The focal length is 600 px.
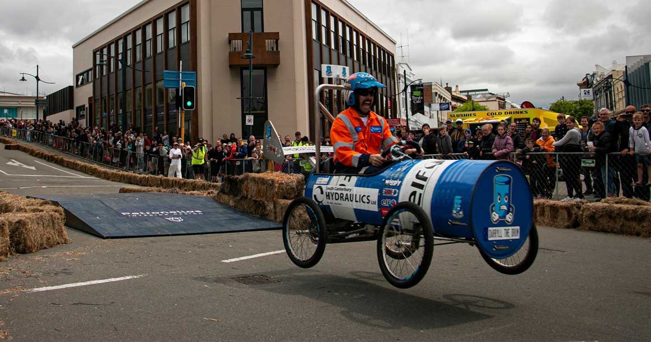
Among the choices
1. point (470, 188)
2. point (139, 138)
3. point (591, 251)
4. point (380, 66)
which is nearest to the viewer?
point (470, 188)

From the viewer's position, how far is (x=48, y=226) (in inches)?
350

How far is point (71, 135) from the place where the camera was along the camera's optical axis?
43219 mm

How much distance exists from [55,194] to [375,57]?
3914 centimetres

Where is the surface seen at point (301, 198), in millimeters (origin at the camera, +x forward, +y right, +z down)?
(6809, -269, 310)

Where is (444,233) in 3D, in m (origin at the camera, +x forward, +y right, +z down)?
(5.30, 1.06, 0.55)

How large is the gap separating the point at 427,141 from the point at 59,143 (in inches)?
1427

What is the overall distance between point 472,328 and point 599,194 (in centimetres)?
907

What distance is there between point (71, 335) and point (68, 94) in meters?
65.2

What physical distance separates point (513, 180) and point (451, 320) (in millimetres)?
1397

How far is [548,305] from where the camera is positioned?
549 centimetres

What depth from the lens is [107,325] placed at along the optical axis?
480 centimetres

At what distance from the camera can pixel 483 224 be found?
5141mm

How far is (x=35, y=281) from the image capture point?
6422 mm

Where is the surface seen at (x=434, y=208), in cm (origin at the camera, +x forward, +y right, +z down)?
(529, 97, 34)

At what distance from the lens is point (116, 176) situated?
27062 mm

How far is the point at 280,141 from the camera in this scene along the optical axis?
844 centimetres

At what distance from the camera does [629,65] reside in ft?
240

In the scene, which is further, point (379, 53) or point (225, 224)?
point (379, 53)

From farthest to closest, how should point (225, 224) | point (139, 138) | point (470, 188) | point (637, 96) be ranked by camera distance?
1. point (637, 96)
2. point (139, 138)
3. point (225, 224)
4. point (470, 188)

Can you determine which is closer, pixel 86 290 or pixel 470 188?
pixel 470 188

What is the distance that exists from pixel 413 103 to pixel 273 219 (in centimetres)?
5679

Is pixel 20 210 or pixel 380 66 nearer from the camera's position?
pixel 20 210
